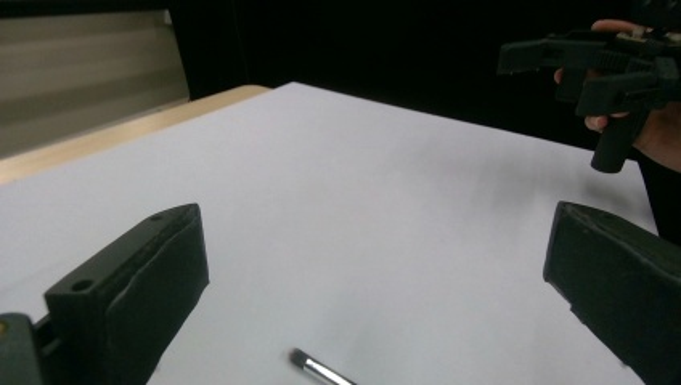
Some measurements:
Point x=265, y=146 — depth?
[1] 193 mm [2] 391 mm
[2] 391 mm
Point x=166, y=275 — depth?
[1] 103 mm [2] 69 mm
[2] 69 mm
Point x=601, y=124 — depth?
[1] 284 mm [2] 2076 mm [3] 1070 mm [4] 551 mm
[1] 284 mm
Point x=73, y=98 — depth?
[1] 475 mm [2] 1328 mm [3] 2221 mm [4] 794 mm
[2] 1328 mm
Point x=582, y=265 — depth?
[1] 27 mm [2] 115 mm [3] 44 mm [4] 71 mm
[4] 71 mm
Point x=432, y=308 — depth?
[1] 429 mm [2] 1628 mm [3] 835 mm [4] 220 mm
[4] 220 mm
